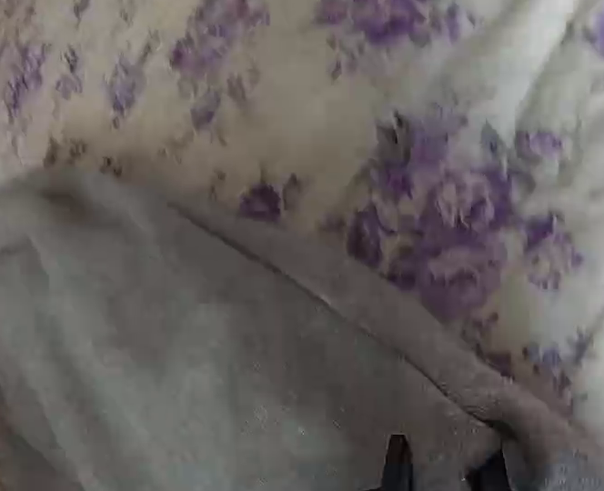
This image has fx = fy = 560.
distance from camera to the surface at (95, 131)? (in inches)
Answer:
Roughly 12.6in.
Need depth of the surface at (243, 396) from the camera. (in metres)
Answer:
Roughly 0.148m.
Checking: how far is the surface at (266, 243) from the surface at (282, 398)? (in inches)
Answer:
Roughly 1.9in.
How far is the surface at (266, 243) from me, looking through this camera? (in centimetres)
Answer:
Roughly 16.6cm.
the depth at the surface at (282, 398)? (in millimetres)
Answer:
Roughly 141mm.
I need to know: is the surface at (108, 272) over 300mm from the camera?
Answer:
No.
